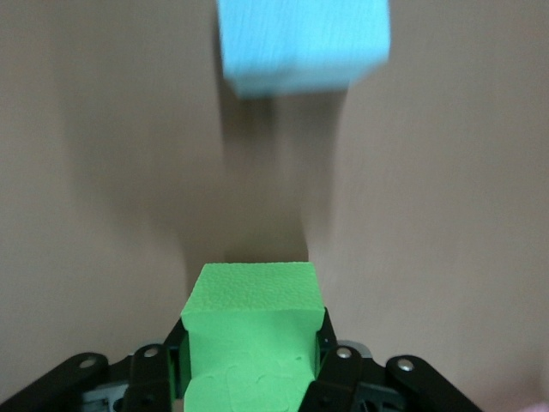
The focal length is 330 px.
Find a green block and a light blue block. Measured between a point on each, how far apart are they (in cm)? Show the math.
Green block: pixel (252, 317), depth ≈ 12.4 cm
Light blue block: pixel (283, 46), depth ≈ 11.6 cm
Gap in the image plane ≈ 9.8 cm
Depth gap = 12.4 - 11.6 = 0.8 cm
Straight-line distance = √(gap in the image plane² + depth gap²) = √(9.8² + 0.8²) = 9.8 cm
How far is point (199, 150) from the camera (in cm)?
18.2
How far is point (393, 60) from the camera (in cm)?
17.6
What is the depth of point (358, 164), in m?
0.185
